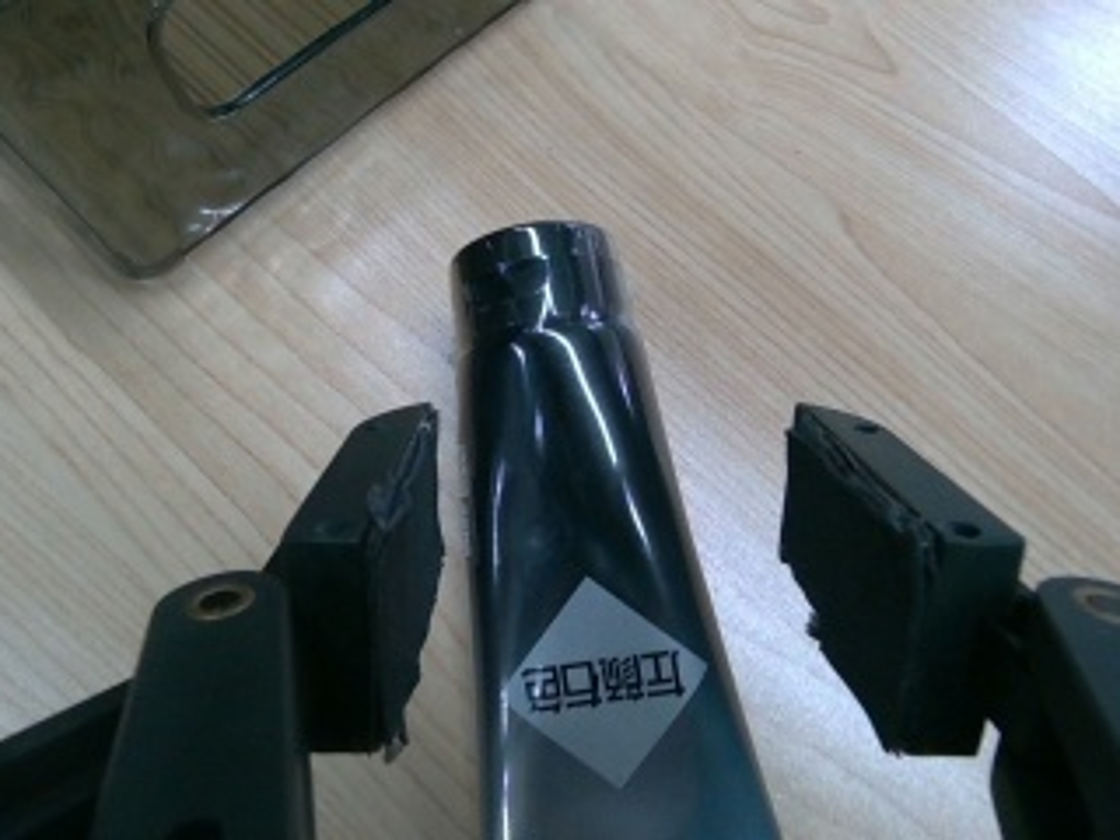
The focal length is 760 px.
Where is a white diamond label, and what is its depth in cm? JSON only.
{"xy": [603, 684], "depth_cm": 14.3}
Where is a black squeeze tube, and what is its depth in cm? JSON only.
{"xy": [617, 757], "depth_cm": 14.2}
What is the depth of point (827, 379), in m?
0.185
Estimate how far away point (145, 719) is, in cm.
5.4
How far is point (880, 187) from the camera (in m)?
0.202
